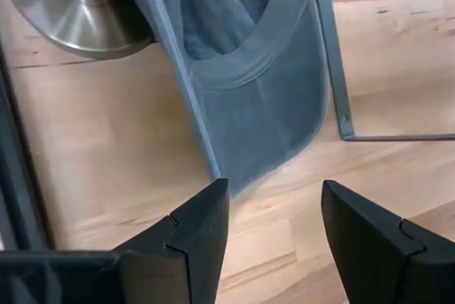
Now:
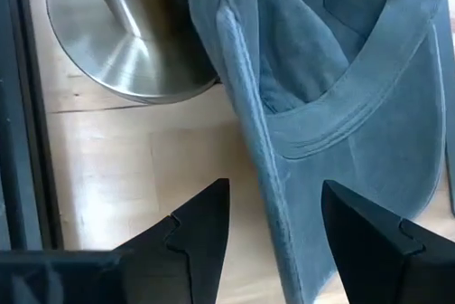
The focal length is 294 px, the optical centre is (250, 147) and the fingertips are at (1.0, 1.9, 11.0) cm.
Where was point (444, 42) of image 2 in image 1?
[326, 8]
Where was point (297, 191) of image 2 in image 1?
[216, 118]
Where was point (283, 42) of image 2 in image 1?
[202, 7]
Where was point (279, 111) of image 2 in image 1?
[201, 59]
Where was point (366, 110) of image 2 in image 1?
[269, 59]
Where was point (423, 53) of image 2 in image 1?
[307, 16]
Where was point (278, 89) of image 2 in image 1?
[200, 43]
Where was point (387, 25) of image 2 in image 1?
out of view
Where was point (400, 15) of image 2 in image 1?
out of view
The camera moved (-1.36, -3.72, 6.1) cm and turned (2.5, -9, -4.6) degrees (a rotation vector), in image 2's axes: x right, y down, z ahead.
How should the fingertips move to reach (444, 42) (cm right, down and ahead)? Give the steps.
Match in image 1: (326, 8)
Lens distortion: small
Corrected for the turn = (326, 8) rotated by (-2.5, 9, 4.6) degrees = (387, 25)
Parallax in x = 387 − 444 = -57 px
Pixels from centre = 387 − 250 = 137 px
Depth = (focal length × move right − pixels from centre × move ahead) / parallax = (294 × (-1.36) − 137 × 6.1) / (-57) = (-399.84 − 835.7) / (-57) = -1235.54 / (-57) = 21.7 cm
Right of the camera ≈ 14.5 cm
Down from the camera ≈ -7.9 cm
From the fingertips = (right, down, depth) − fingertips = (14.5, -7.9, 21.7) − (1.0, 1.9, 11.0) = (13.5, -9.8, 10.7) cm
Between the fingers? no
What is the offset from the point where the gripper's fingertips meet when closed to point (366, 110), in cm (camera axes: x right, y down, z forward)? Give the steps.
Match in image 1: (269, 59)
Lens distortion: small
Corrected for the turn = (269, 59) rotated by (-2.5, 9, 4.6) degrees = (322, 75)
Parallax in x = 322 − 366 = -44 px
Pixels from centre = 322 − 250 = 72 px
Depth = (focal length × move right − pixels from centre × move ahead) / parallax = (294 × (-1.36) − 72 × 6.1) / (-44) = (-399.84 − 439.2) / (-44) = -839.04 / (-44) = 19.1 cm
Right of the camera = (x − centre x) × depth / focal length = (366 − 250) × 19.1 / 294 = 7.5 cm
Down from the camera = (y − centre y) × depth / focal length = (110 − 147) × 19.1 / 294 = -2.4 cm
From the fingertips = (right, down, depth) − fingertips = (7.5, -2.4, 19.1) − (1.0, 1.9, 11.0) = (6.5, -4.3, 8.1) cm
Between the fingers? no
